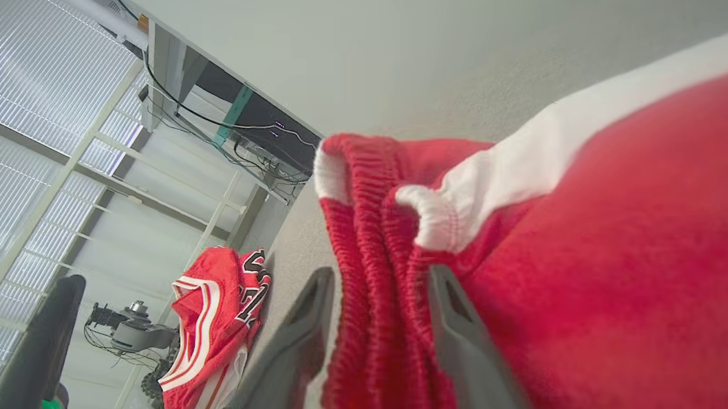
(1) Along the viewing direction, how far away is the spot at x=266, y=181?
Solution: Approximately 6.8 ft.
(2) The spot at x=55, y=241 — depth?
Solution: Approximately 7.2 ft.
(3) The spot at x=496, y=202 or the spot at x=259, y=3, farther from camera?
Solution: The spot at x=259, y=3.
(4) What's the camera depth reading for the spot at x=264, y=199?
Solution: Approximately 9.2 ft.
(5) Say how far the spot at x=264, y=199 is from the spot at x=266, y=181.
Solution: Approximately 2.5 ft.
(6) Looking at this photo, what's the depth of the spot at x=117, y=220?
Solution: Approximately 7.8 ft.
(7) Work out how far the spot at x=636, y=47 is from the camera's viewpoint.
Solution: Approximately 0.5 ft.
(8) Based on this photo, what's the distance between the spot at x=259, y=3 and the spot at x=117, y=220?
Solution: Approximately 7.6 ft.
